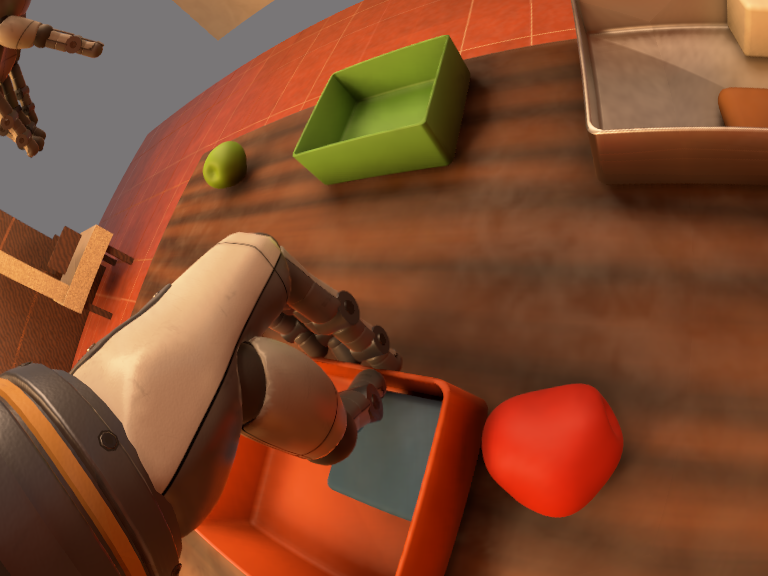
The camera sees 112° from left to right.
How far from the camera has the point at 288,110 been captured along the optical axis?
2355 millimetres

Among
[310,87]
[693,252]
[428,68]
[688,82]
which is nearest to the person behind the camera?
[693,252]

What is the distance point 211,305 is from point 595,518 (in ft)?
0.636

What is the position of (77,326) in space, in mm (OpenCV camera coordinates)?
(-3208, 403, 3239)

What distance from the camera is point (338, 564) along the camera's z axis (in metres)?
0.208

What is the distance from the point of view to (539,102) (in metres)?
0.274

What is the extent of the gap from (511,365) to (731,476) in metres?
0.139

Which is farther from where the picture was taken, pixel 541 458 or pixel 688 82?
pixel 688 82

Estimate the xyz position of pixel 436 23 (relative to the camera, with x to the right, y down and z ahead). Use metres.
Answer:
(0.301, -1.514, 1.890)

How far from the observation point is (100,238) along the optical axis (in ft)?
8.706

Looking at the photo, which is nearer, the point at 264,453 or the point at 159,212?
the point at 264,453

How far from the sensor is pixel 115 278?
3.135 m

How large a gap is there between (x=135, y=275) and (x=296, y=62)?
216.0 cm

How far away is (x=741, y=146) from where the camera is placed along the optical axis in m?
0.140

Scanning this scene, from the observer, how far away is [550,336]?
205 mm

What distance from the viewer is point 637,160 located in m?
0.186

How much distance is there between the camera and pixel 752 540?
0.099m

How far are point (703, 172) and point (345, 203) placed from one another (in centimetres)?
28.4

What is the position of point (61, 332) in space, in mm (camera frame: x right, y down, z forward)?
(-3320, 458, 3085)

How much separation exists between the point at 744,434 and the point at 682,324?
6.8cm

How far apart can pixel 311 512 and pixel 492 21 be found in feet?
7.030

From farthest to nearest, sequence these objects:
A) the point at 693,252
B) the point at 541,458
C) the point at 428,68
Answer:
the point at 428,68 > the point at 693,252 > the point at 541,458

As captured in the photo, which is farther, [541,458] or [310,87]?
[310,87]
